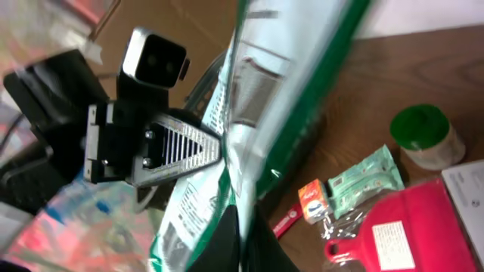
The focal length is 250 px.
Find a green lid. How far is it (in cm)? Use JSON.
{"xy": [419, 127], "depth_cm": 33.3}
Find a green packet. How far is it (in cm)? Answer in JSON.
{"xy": [372, 176], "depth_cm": 40.8}
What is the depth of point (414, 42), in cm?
54.2
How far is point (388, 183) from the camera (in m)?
0.39
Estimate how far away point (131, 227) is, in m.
1.01
